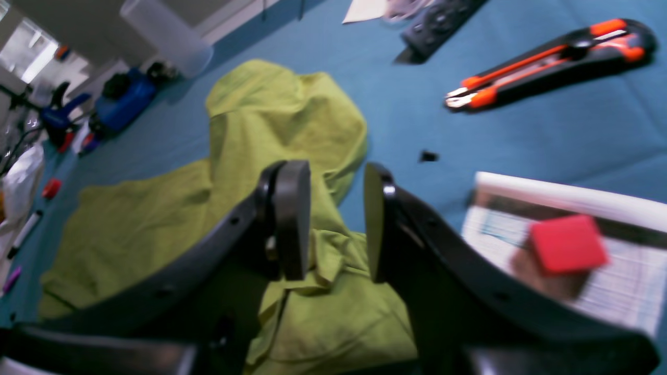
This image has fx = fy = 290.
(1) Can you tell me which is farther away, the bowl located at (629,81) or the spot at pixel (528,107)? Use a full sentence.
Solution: I don't see any bowl in this image.
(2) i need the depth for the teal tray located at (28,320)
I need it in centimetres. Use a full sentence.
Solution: I can't find the teal tray in this picture.
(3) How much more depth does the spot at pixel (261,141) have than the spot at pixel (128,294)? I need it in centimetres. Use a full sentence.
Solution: The spot at pixel (261,141) sits deeper in the scene than the spot at pixel (128,294), by 25.5 cm.
